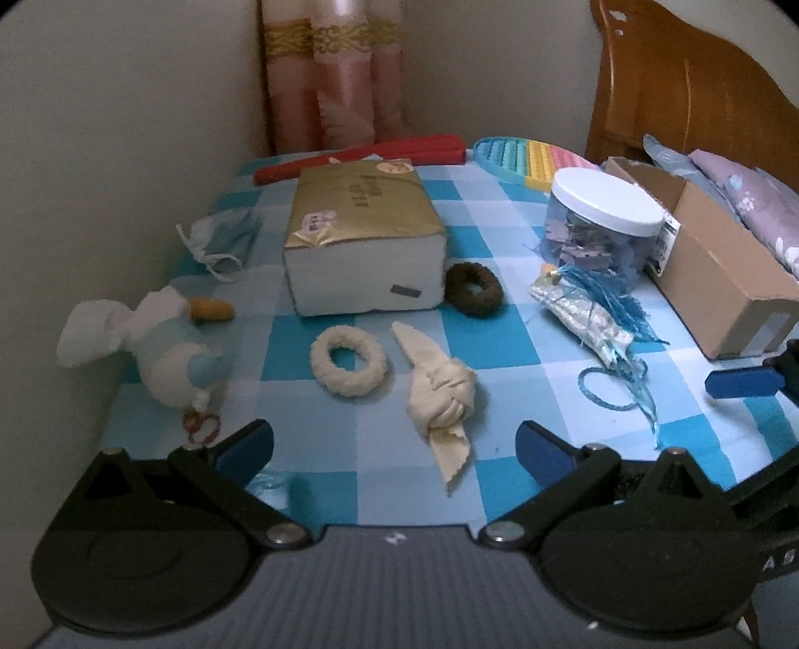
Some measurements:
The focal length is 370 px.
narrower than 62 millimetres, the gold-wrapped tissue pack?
no
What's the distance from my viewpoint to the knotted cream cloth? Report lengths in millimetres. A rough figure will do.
approx. 165 millimetres
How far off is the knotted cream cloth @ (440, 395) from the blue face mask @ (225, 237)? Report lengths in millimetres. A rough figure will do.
approx. 208 millimetres
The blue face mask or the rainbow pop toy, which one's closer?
the blue face mask
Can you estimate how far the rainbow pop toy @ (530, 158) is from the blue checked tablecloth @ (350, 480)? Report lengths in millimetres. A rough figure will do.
approx. 477 millimetres
